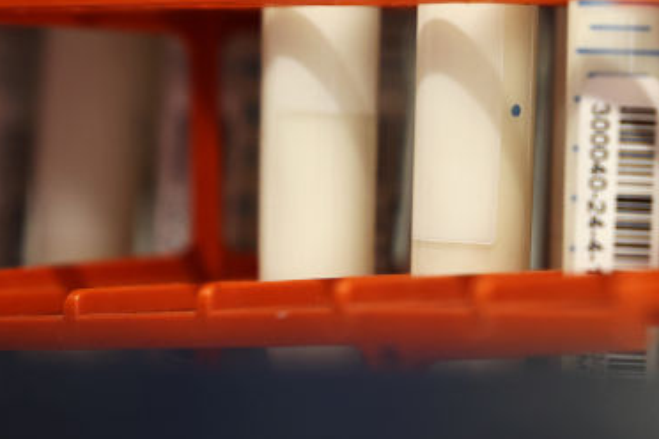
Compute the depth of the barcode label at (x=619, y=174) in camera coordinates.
Its depth is about 314 mm.

